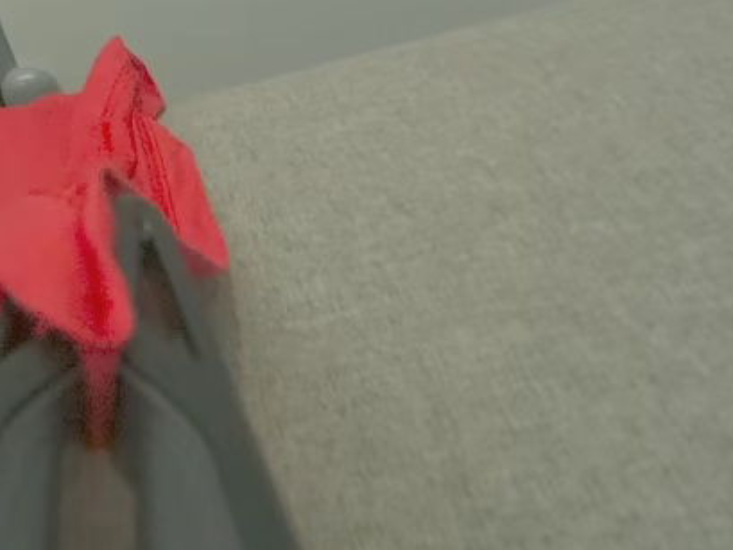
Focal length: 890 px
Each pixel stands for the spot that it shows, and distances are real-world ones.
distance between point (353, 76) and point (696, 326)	15.6 centimetres.
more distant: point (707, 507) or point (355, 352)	Point (355, 352).
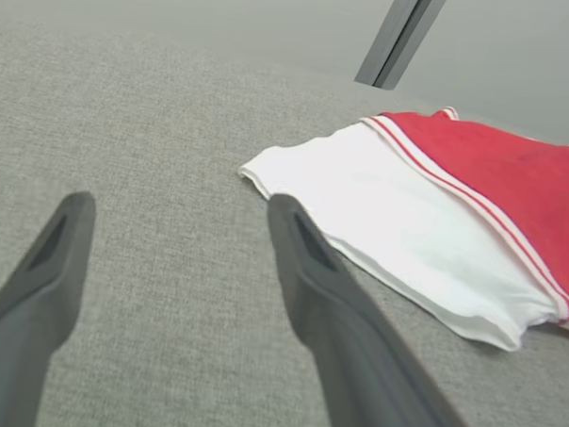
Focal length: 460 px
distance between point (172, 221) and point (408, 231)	11.6 centimetres.
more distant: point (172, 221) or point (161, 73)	Point (161, 73).
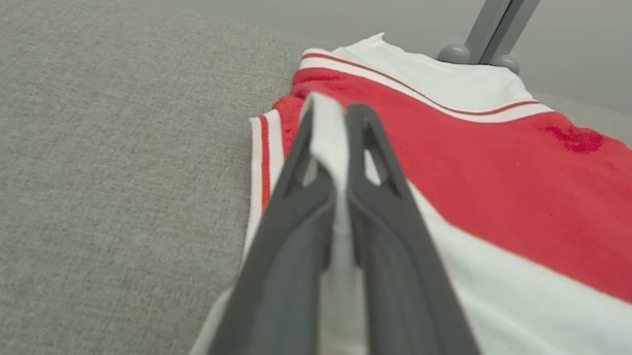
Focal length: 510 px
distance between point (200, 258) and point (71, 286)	4.1 centimetres.
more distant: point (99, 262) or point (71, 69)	Point (71, 69).
